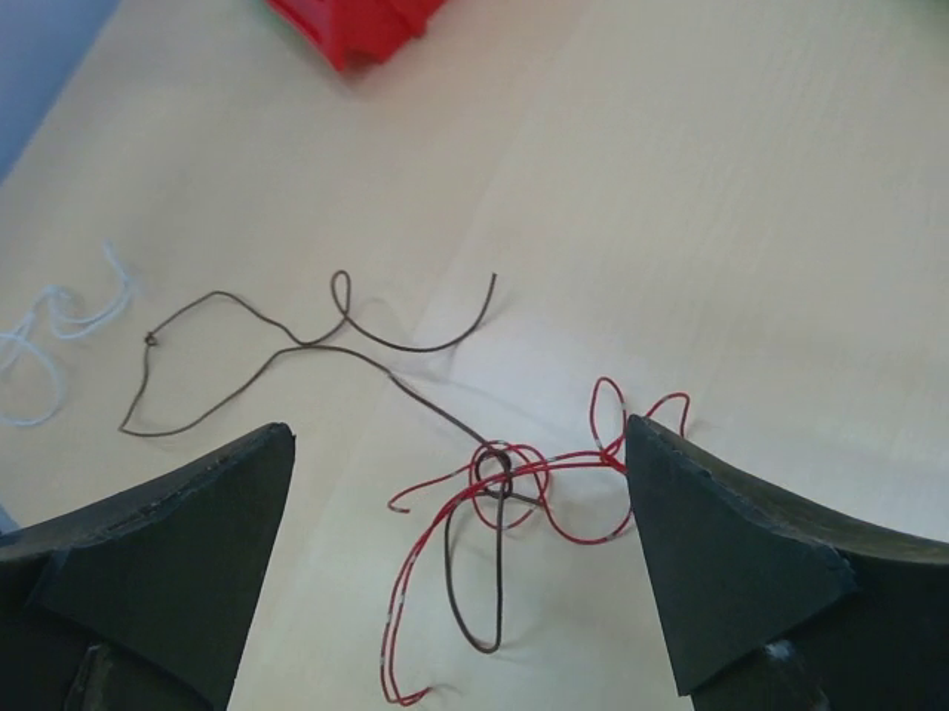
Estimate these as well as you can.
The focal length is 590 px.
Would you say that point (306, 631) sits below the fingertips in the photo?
Yes.
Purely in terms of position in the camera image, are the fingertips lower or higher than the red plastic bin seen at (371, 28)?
Lower.
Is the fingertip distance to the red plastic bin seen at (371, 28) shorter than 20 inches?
Yes.
